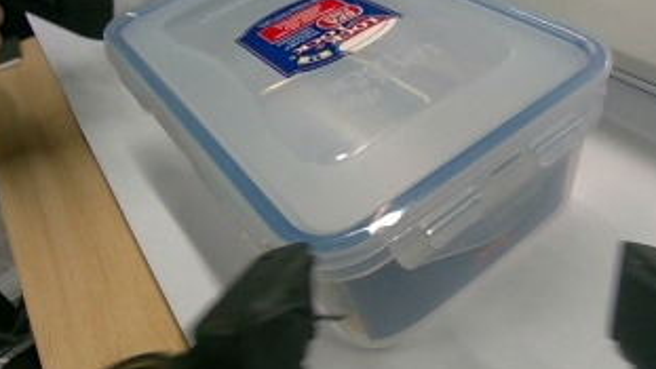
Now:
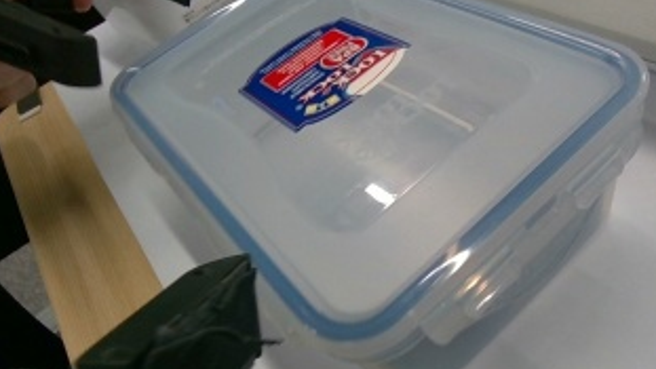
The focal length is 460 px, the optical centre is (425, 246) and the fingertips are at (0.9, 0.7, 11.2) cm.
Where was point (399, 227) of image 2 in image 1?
[373, 163]
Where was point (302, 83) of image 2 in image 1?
[297, 38]
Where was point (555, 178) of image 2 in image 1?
[521, 133]
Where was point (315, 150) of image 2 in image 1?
[303, 94]
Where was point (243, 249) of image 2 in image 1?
[227, 173]
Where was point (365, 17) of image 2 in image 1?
out of view
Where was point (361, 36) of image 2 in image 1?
[357, 5]
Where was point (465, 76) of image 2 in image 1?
[449, 46]
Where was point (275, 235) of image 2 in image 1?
[257, 161]
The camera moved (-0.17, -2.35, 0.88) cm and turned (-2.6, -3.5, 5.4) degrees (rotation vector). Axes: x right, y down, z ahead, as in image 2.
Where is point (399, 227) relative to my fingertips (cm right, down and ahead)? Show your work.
In image 1: (373, 163)
Lens distortion: small
Corrected for the turn = (373, 163) rotated by (2.6, 3.5, -5.4) degrees = (392, 146)
Disparity in y = 146 - 227 = -81 px
Pixels from centre = 146 - 246 = -100 px
Depth = (focal length · move down - pixels from centre · move ahead) / disparity = (460 · (-2.35) - (-100) · 0.88) / (-81) = (-1081 - (-88)) / (-81) = -993 / (-81) = 12.3 cm
Right of the camera = (x - centre x) · depth / focal length = (399 - 425) · 12.3 / 460 = -0.7 cm
Down from the camera = (y - centre y) · depth / focal length = (227 - 246) · 12.3 / 460 = -0.5 cm
Offset = (right, down, depth) - fingertips = (-0.7, -0.5, 12.3) - (0.9, 0.7, 11.2) = (-1.6, -1.2, 1.1) cm
If I closed now, would that point be between the fingertips? maybe
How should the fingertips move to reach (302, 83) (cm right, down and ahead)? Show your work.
In image 1: (297, 38)
Lens distortion: small
Corrected for the turn = (297, 38) rotated by (2.6, 3.5, -5.4) degrees = (304, 28)
Disparity in y = 28 - 83 = -55 px
Pixels from centre = 28 - 246 = -218 px
Depth = (focal length · move down - pixels from centre · move ahead) / disparity = (460 · (-2.35) - (-218) · 0.88) / (-55) = (-1081 - (-191.84)) / (-55) = -889.16 / (-55) = 16.2 cm
Right of the camera = (x - centre x) · depth / focal length = (302 - 425) · 16.2 / 460 = -4.3 cm
Down from the camera = (y - centre y) · depth / focal length = (83 - 246) · 16.2 / 460 = -5.7 cm
Offset = (right, down, depth) - fingertips = (-4.3, -5.7, 16.2) - (0.9, 0.7, 11.2) = (-5.2, -6.4, 5.0) cm
If I closed now, would that point be between the fingertips? no
